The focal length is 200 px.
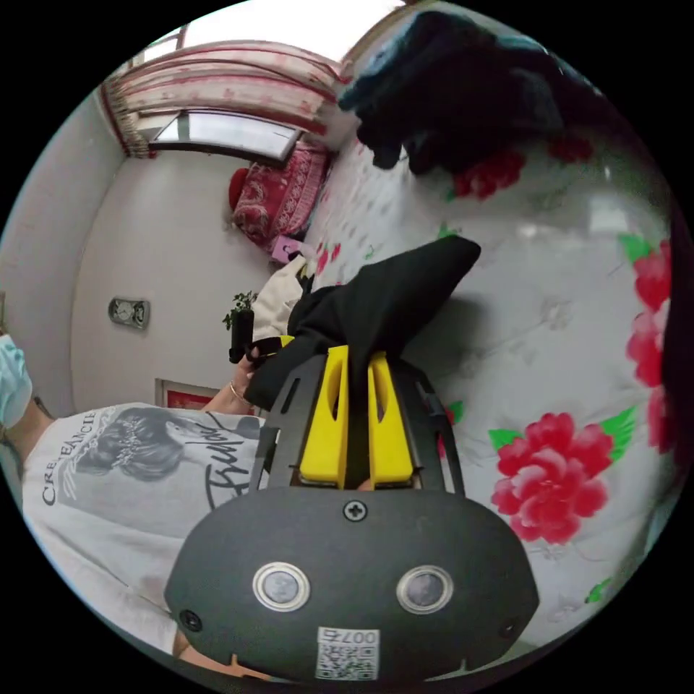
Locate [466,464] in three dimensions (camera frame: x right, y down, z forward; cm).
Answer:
(12.6, 11.6, 17.8)

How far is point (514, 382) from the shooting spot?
15.6 cm

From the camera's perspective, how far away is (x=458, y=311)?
0.737ft

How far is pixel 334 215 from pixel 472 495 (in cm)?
107.3

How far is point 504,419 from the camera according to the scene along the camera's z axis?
0.157 meters

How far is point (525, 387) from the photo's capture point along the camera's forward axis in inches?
5.69

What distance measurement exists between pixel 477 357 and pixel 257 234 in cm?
183.9

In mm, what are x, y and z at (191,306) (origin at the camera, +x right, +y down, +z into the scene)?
(-1445, -447, 1512)

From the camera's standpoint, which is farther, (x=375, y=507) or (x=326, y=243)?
(x=326, y=243)

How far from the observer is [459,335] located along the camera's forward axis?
0.219m

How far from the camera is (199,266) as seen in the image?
1.439 metres

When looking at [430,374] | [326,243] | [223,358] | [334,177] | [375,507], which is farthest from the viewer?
[223,358]

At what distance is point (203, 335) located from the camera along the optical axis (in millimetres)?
1623

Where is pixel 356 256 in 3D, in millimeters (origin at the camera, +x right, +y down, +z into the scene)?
(18, -265, 511)

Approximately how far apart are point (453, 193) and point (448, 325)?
227 mm

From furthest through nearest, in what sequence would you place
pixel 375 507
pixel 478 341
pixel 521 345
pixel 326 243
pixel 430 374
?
pixel 326 243 → pixel 430 374 → pixel 478 341 → pixel 521 345 → pixel 375 507

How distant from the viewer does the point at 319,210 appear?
1184 millimetres

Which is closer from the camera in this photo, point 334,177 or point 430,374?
point 430,374

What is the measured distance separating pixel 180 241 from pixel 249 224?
733 mm

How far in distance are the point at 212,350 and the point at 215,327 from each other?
0.225 meters

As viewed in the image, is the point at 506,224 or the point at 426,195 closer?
the point at 506,224

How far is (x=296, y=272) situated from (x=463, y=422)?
1.061m

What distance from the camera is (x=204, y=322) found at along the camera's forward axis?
1599 mm
